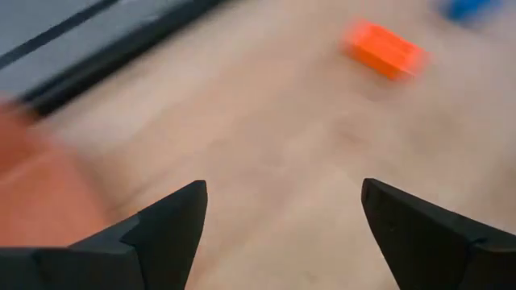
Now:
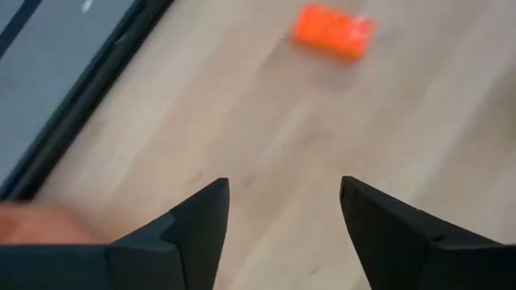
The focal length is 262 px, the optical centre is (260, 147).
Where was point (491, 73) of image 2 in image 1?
out of view
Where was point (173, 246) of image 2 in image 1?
on the gripper
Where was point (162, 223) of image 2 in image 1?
on the gripper
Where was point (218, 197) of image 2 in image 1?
on the gripper
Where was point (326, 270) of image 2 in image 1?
[327, 272]
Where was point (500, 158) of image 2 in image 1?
out of view
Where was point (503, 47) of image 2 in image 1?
out of view
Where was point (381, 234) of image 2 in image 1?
on the gripper
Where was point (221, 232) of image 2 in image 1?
on the gripper
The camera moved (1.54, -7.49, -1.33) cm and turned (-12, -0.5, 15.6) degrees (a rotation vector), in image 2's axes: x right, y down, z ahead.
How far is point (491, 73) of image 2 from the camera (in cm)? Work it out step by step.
Match in image 1: out of view, so can't triangulate
Depth: about 24.3 cm
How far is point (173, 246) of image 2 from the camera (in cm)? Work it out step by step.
Match in image 1: it moves with the camera, so can't triangulate
Depth: about 5.8 cm
